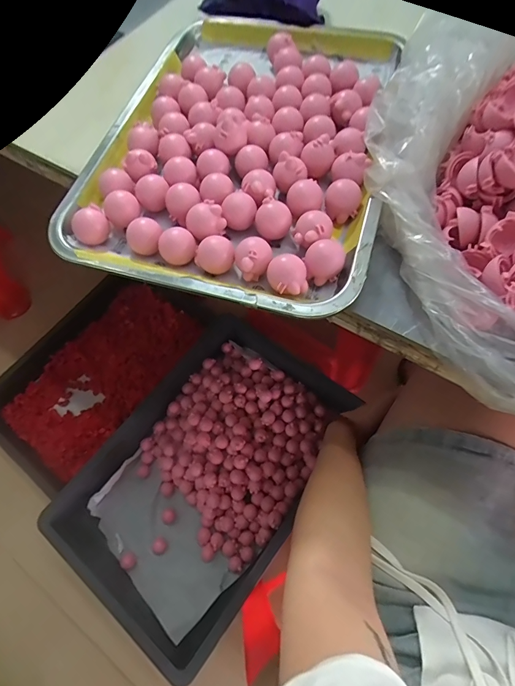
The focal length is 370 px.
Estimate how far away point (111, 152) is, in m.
0.32
